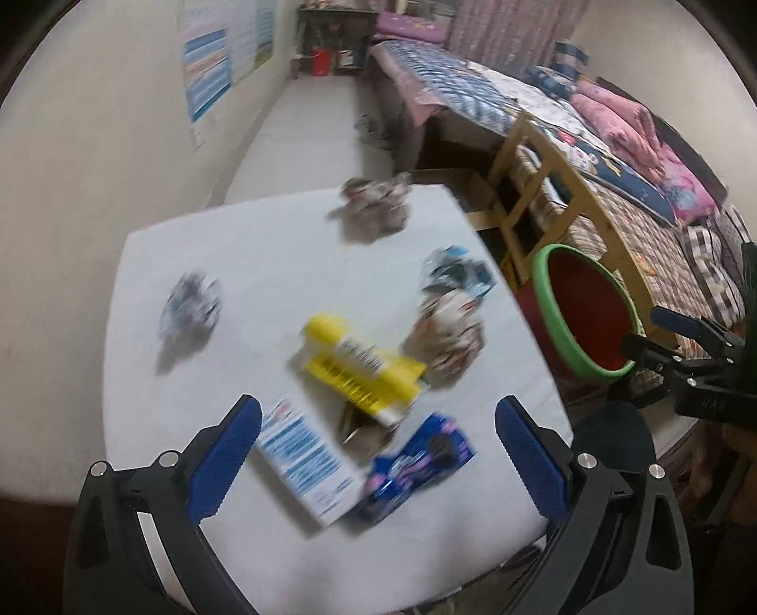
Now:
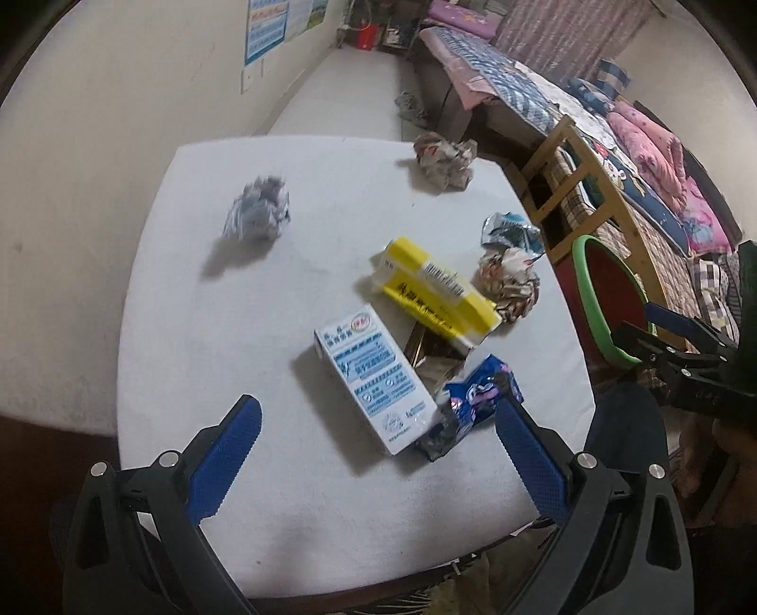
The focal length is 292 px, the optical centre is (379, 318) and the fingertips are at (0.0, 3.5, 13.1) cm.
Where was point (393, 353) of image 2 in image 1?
[318, 434]
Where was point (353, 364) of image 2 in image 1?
[281, 449]
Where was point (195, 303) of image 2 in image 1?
[151, 398]
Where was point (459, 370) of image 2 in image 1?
[388, 441]
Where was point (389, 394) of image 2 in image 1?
[316, 474]
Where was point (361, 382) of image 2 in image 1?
[290, 464]
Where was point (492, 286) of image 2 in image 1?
[430, 341]
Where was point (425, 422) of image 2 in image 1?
[352, 497]
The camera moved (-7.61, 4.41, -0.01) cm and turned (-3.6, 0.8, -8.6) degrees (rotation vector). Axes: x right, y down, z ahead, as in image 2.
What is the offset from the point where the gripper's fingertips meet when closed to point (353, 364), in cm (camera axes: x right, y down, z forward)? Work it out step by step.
In image 1: (281, 449)
Lens distortion: too large to triangulate
Depth ≈ 21.1 cm
Right of the camera = (x - centre x) * depth / focal length = (353 - 379) * 21.1 / 292 = -1.9 cm
Down from the camera = (y - centre y) * depth / focal length = (364 - 318) * 21.1 / 292 = 3.3 cm
From the fingertips = (right, down, depth) - fingertips = (-1.9, 3.3, 21.1) - (0.0, 3.5, 13.1) = (-1.9, -0.2, 8.0) cm
If I closed now, would that point be between the fingertips? no
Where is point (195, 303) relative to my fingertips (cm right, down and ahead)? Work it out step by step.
In image 1: (151, 398)
Lens distortion: too large to triangulate
Depth ≈ 23.1 cm
Right of the camera ≈ -16.9 cm
Down from the camera ≈ -1.4 cm
From the fingertips = (right, down, depth) - fingertips = (-16.9, -1.4, 23.1) - (0.0, 3.5, 13.1) = (-16.9, -4.9, 10.0) cm
If I closed now, would that point be between the fingertips? no
